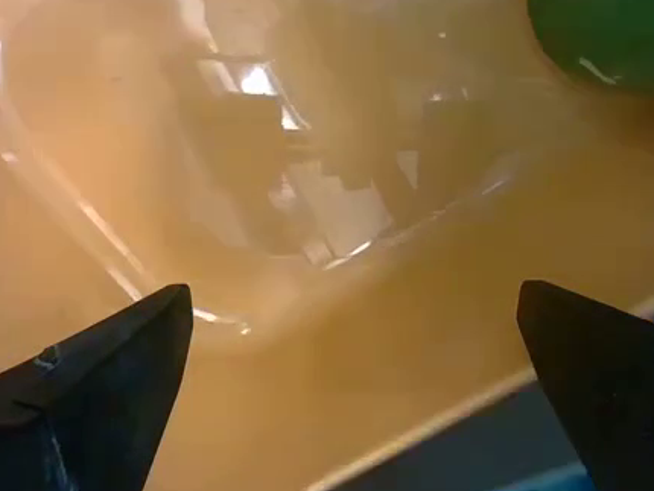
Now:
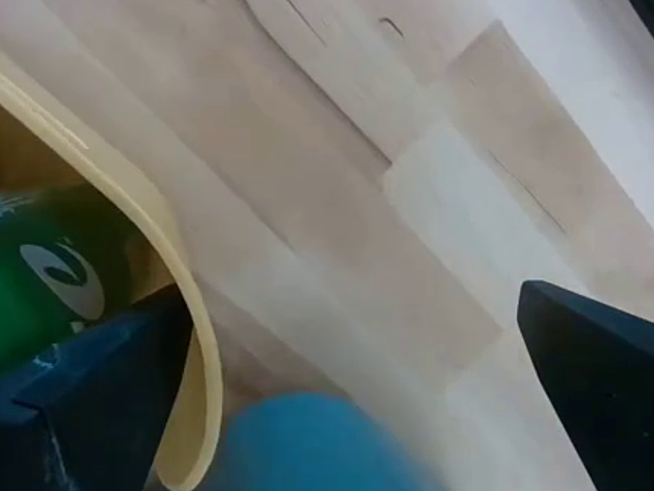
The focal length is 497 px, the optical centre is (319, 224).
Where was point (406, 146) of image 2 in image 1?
out of view
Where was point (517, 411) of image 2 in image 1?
out of view
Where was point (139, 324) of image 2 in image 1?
on the gripper
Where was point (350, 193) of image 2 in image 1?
out of view
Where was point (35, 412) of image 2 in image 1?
on the gripper
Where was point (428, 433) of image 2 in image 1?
out of view
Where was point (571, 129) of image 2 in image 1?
out of view
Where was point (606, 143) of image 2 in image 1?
out of view
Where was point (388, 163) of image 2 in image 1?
out of view
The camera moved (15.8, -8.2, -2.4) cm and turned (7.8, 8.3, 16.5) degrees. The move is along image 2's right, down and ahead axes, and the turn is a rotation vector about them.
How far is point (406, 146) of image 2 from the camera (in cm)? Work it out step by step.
Match in image 1: out of view, so can't triangulate
Estimated depth ≈ 21.0 cm
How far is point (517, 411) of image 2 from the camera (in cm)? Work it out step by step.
Match in image 1: out of view, so can't triangulate
Estimated depth ≈ 24.0 cm
